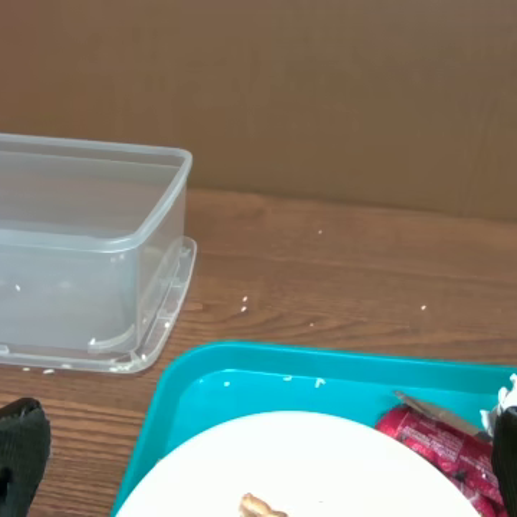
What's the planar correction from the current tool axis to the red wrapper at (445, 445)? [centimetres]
10.3 cm right; 14.9 cm down

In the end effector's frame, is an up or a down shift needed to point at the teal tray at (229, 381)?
Down

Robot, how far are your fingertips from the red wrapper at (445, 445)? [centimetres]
22.2 cm

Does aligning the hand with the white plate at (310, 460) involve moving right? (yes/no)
Yes

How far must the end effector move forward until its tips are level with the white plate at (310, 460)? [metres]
0.114 m

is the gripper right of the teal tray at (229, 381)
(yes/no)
Yes

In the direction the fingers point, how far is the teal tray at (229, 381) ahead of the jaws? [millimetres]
186 mm

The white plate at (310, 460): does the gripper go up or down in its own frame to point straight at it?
Down

